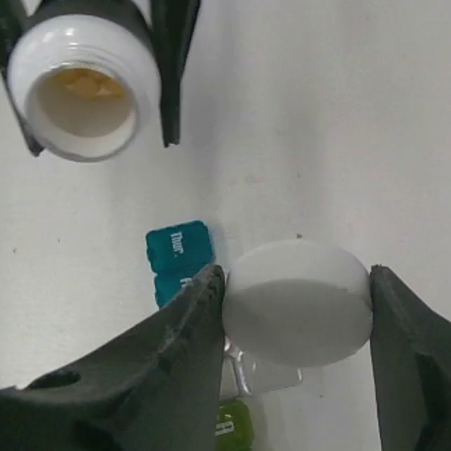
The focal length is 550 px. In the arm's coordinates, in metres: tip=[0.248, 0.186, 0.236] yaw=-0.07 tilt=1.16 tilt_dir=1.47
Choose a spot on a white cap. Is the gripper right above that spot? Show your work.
White cap: at (298, 302)
Spot straight below the gripper: (299, 279)
Gap right in the image ~ -0.001 m
Gap up in the image ~ -0.009 m
Image right, in the arm's axes = (cos(yaw), sin(yaw)) = (cos(-0.07), sin(-0.07)) = (0.998, -0.070)
Image up, in the arm's axes = (-sin(yaw), cos(yaw)) = (0.070, 0.998)
Move = gap right * image right + gap up * image up = -0.001 * (0.998, -0.070) + (-0.009) * (0.070, 0.998) = (-0.002, -0.009) m
New position = tip + move = (0.248, 0.186) + (-0.002, -0.009) = (0.246, 0.177) m
Distance to move = sqrt((-0.002)**2 + (-0.009)**2) = 0.009 m
Lined up (within 0.02 m)? 0.009 < 0.02, so yes
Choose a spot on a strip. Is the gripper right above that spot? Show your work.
Strip: at (180, 260)
Spot straight below the gripper: (299, 279)
Gap right in the image ~ -0.061 m
Gap up in the image ~ 0.042 m
Image right, in the arm's axes = (cos(yaw), sin(yaw)) = (cos(-0.07), sin(-0.07)) = (0.998, -0.070)
Image up, in the arm's axes = (-sin(yaw), cos(yaw)) = (0.070, 0.998)
Move = gap right * image right + gap up * image up = -0.061 * (0.998, -0.070) + 0.042 * (0.070, 0.998) = (-0.058, 0.046) m
New position = tip + move = (0.248, 0.186) + (-0.058, 0.046) = (0.190, 0.232) m
Distance to move = sqrt((-0.058)**2 + 0.046**2) = 0.074 m
Lined up (within 0.02 m)? 0.074 >= 0.02, so no
